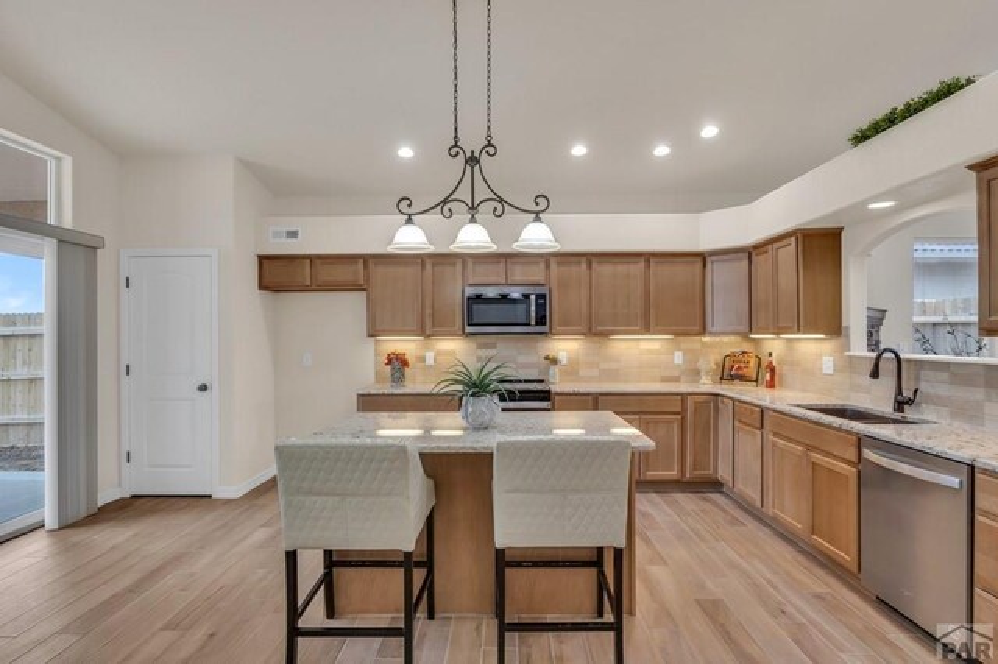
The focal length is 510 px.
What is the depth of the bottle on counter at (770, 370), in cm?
448.8
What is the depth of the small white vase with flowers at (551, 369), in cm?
487.9
